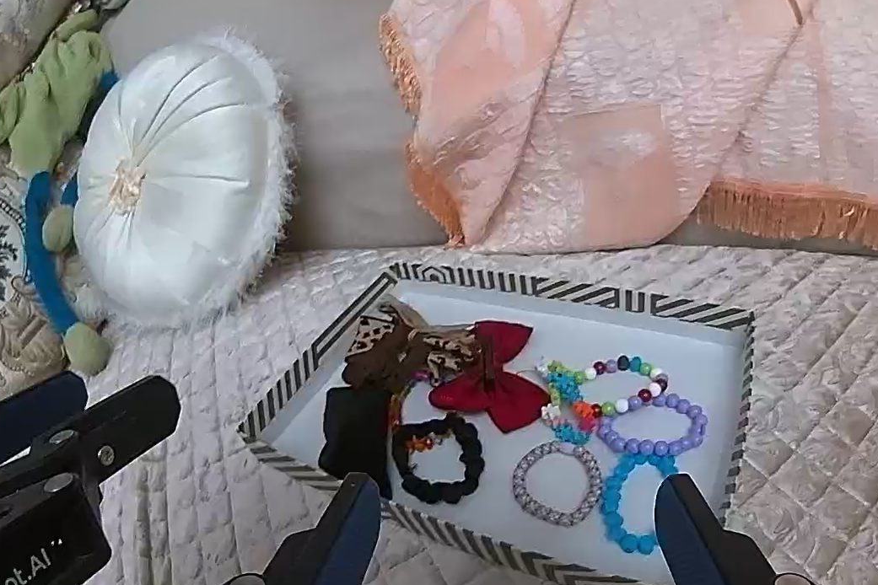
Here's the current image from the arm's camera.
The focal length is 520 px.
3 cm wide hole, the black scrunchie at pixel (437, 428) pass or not nope
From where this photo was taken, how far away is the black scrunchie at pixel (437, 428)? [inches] approximately 13.8 in
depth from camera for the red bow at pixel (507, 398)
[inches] approximately 14.3 in
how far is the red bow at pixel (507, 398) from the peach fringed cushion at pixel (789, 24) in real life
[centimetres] approximately 41.1 cm
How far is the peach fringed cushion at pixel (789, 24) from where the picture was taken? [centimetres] approximately 34.8 cm
